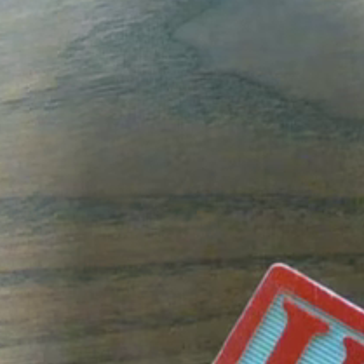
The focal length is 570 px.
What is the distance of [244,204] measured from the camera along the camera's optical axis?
13.6 cm

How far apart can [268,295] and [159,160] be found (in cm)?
5.3

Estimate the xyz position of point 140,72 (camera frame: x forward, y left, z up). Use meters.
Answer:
(0.148, 0.010, 0.028)

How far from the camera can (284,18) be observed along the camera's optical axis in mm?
142

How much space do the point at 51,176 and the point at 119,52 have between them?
0.04 meters

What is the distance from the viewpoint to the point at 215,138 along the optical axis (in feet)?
0.46

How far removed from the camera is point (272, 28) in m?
0.14

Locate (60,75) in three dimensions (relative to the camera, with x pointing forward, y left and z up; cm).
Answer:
(15.3, 3.1, 2.8)

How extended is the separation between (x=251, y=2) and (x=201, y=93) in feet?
0.09

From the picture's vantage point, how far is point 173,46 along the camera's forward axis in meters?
0.15

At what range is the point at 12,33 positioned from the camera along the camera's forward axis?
15.8cm

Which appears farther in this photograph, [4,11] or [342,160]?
[4,11]

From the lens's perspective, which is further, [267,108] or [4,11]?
[4,11]

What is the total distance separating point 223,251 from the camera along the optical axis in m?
0.14

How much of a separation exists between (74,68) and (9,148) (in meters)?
0.03

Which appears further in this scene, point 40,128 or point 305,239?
point 40,128

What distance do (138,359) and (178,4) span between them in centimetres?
9.0

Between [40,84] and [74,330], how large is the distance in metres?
0.06

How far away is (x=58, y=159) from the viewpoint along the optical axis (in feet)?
0.49

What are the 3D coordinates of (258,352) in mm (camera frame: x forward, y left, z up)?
(100, -14, -31)

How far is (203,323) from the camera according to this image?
0.13 metres
